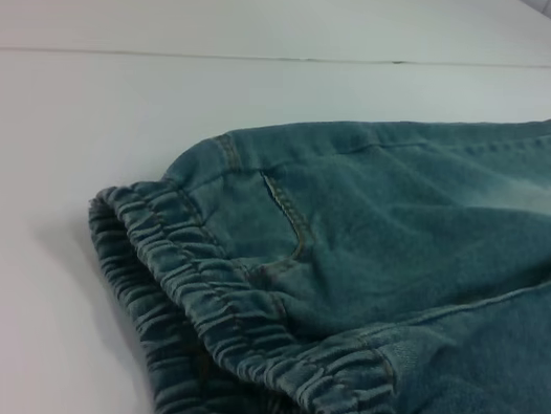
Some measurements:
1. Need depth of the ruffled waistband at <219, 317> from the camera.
27.7 centimeters
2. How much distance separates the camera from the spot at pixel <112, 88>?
44.1 centimeters
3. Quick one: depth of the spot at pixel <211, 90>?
48.3 centimeters
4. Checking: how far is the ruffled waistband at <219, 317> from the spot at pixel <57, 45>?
28.3 centimeters
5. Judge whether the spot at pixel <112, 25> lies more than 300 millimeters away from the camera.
yes
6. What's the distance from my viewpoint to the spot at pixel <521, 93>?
68.7 centimeters
